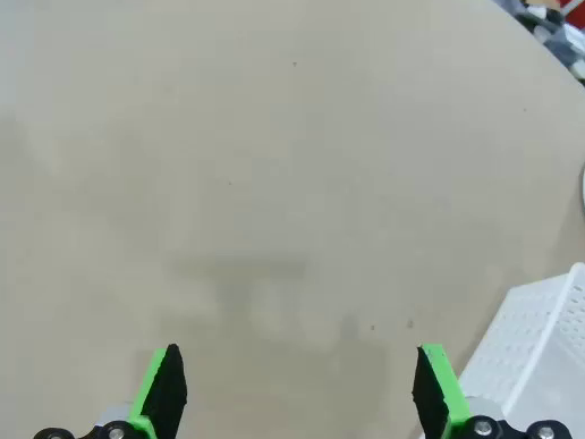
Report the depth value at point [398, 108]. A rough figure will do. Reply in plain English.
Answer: Point [398, 108] sits 28 cm from the camera.
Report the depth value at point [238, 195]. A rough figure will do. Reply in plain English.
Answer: Point [238, 195] sits 26 cm from the camera.
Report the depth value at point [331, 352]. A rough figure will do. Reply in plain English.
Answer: Point [331, 352] sits 25 cm from the camera.
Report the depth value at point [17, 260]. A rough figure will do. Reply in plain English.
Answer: Point [17, 260] sits 23 cm from the camera.
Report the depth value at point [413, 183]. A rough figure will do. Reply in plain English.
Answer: Point [413, 183] sits 28 cm from the camera.
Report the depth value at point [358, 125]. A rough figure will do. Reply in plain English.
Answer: Point [358, 125] sits 28 cm from the camera.
